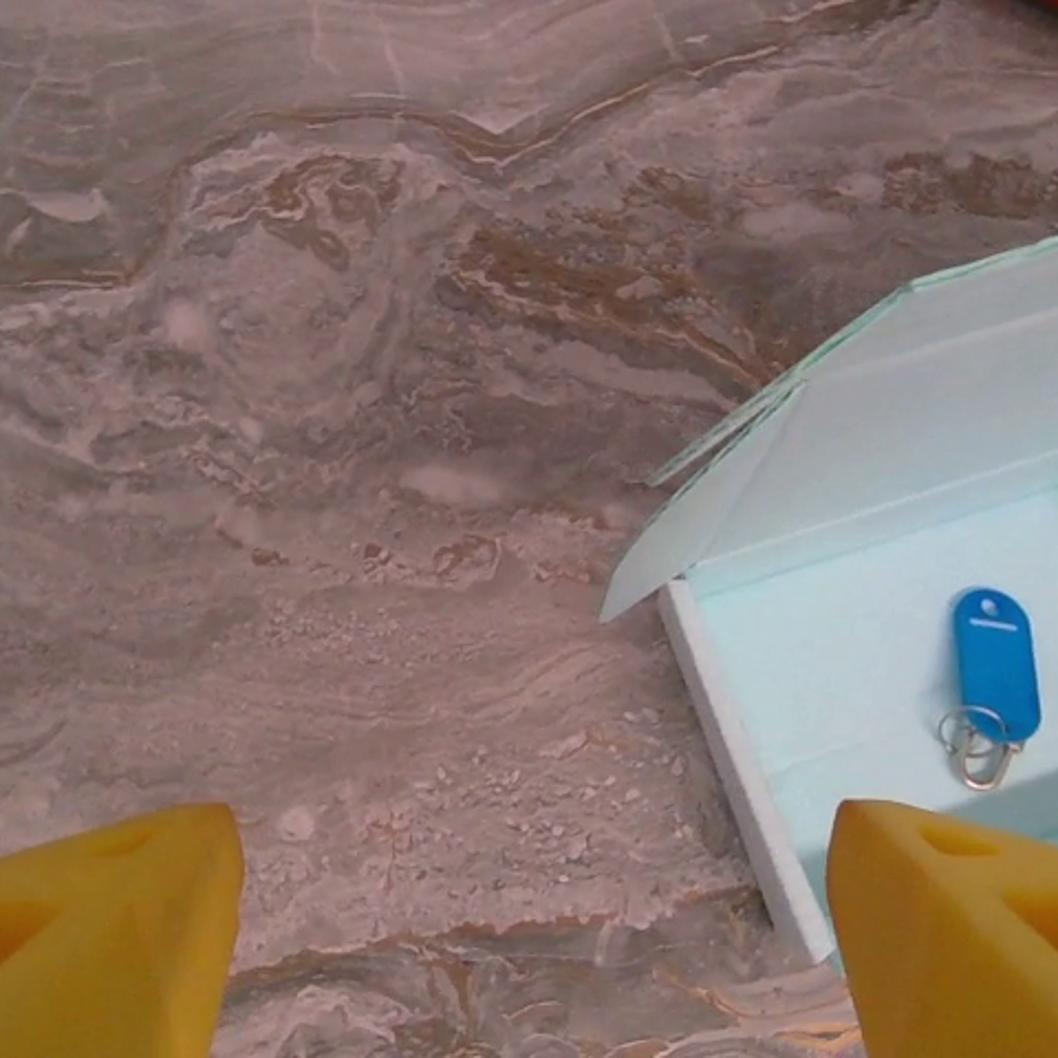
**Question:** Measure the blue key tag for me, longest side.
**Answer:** around 6 centimeters

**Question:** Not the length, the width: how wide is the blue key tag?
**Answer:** around 2 centimeters

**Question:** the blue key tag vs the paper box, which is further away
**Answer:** the blue key tag

